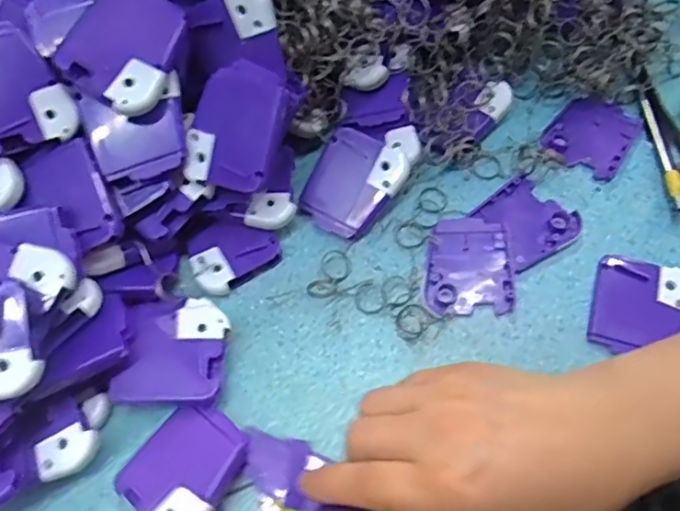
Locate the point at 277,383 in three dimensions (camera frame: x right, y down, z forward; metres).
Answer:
(-0.035, 0.071, 0.323)

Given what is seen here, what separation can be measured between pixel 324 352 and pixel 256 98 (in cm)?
14.4

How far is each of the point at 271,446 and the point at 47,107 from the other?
20.9 centimetres

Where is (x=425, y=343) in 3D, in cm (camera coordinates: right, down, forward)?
(4.9, 5.0, 33.1)

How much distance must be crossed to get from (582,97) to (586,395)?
0.224 m

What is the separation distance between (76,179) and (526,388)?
0.244m

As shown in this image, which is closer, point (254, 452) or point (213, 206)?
point (254, 452)

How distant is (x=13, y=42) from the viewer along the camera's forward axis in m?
0.291

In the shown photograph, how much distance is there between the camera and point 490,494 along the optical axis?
231mm

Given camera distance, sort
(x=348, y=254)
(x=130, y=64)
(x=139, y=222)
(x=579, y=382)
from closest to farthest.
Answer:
(x=579, y=382) → (x=130, y=64) → (x=139, y=222) → (x=348, y=254)

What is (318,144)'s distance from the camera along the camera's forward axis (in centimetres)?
37.1

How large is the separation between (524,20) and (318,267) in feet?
0.670

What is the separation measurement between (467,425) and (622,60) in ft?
0.902

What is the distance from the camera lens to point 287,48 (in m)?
0.345

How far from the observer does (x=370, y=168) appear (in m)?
0.353

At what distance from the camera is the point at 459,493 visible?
0.233 m

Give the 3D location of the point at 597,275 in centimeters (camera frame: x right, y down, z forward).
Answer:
(15.2, 1.2, 34.3)

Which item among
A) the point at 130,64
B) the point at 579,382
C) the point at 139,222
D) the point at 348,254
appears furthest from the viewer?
the point at 348,254

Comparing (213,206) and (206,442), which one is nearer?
(206,442)

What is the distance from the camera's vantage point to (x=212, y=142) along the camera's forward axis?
31.2 cm

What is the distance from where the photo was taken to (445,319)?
336 millimetres

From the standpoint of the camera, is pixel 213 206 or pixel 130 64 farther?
pixel 213 206

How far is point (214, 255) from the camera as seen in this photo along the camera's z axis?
1.131 feet
